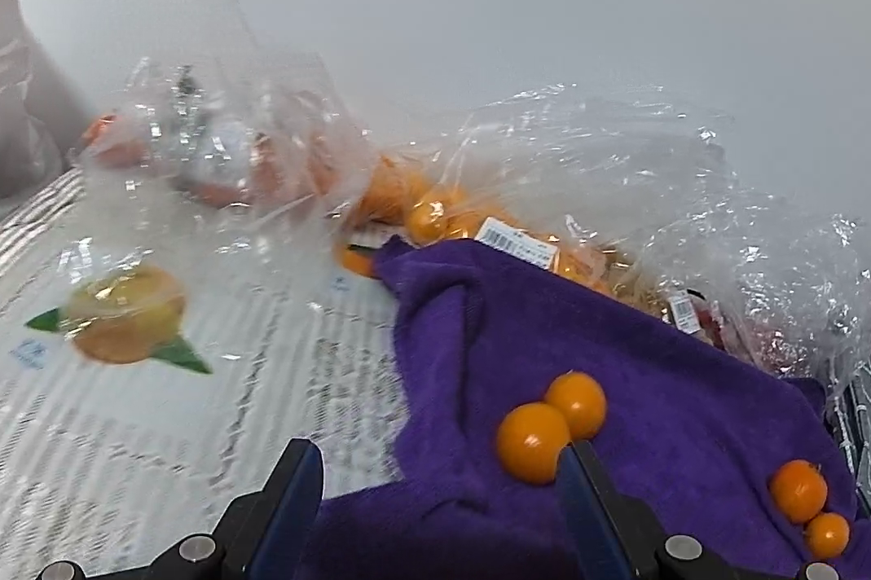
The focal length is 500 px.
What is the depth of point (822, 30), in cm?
35.7
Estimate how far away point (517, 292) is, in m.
0.311
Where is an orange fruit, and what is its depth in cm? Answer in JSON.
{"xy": [531, 438], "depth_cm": 19.8}
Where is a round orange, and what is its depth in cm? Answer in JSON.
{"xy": [577, 394], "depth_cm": 23.1}
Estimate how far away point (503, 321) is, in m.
0.304
